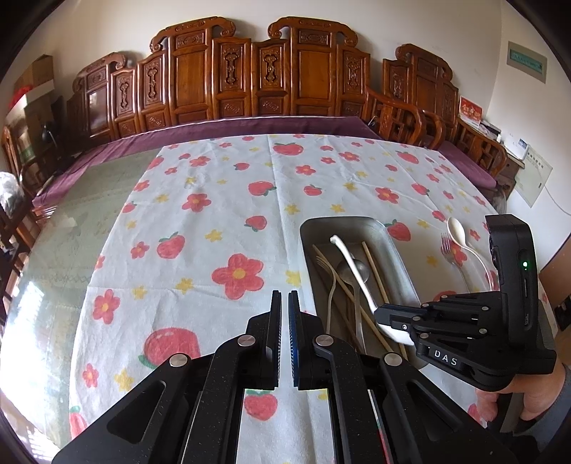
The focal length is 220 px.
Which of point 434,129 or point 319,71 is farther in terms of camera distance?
point 319,71

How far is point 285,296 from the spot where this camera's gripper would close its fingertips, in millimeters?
143

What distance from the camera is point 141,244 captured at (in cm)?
31.4

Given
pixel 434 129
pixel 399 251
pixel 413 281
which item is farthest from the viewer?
pixel 434 129

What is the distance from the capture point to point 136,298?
25.0 cm

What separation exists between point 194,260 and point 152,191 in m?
0.239

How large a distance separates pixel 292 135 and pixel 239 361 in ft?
2.148

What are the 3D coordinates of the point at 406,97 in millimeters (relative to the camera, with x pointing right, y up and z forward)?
(804, 966, 1052)

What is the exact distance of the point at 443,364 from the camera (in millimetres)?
100

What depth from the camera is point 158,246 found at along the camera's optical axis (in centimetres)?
31.2

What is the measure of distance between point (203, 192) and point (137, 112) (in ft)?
3.818

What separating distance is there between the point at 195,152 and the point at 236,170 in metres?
0.173

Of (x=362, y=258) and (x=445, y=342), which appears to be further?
(x=362, y=258)

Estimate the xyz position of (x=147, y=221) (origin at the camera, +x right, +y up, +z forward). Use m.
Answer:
(-0.255, 0.041, 0.350)

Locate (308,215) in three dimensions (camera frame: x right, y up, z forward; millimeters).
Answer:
(40, 46, 369)

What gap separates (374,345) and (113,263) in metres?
0.407

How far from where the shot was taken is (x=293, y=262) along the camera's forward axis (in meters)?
0.304

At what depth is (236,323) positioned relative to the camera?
0.242 meters

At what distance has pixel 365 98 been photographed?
3.492 feet

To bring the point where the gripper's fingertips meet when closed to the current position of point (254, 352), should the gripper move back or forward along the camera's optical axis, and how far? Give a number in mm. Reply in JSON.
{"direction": "back", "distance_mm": 52}

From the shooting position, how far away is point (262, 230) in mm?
343

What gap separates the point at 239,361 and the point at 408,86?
1653mm

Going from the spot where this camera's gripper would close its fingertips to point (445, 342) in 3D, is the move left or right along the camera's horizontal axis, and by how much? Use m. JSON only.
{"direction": "right", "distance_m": 0.115}

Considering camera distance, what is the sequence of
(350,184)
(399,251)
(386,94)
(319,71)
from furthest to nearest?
(386,94), (319,71), (350,184), (399,251)

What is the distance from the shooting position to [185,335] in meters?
0.226

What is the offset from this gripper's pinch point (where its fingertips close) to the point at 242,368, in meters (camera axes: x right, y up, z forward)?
(-0.016, -0.011, -0.060)

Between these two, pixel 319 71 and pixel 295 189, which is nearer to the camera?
pixel 295 189
